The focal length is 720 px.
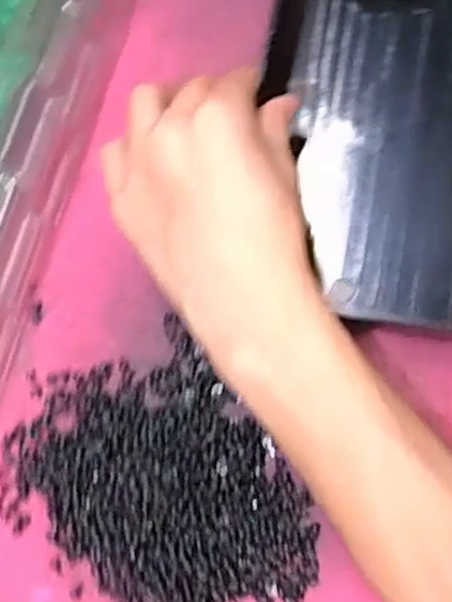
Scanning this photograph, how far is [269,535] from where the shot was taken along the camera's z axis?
35.7 centimetres

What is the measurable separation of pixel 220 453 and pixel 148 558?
0.171 ft

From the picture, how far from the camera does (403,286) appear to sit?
361 mm

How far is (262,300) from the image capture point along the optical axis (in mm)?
295

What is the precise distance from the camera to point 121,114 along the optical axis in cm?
42.7

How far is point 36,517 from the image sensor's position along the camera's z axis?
37.8 cm

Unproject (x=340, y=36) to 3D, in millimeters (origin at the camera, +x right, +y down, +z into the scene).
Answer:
(65, -153, 398)

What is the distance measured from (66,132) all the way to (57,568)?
0.688 feet

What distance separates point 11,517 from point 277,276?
0.181m

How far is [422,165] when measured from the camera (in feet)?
1.222

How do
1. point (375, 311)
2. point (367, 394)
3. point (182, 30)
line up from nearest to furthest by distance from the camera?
point (367, 394), point (375, 311), point (182, 30)

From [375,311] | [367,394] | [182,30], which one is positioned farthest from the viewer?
[182,30]

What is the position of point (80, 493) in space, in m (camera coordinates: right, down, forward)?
(-0.063, 0.084, 0.369)

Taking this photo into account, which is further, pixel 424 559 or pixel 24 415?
pixel 24 415

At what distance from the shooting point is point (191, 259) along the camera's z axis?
300 mm

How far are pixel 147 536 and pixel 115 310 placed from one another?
108 millimetres

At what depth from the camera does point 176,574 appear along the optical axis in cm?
35.7

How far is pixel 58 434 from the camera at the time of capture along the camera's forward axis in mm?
381

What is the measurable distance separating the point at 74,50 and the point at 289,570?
10.89 inches

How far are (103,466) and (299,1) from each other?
26.9 cm

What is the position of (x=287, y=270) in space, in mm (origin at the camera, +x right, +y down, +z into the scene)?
(25, -13, 294)

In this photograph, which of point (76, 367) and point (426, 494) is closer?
point (426, 494)

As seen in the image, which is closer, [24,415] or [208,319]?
[208,319]
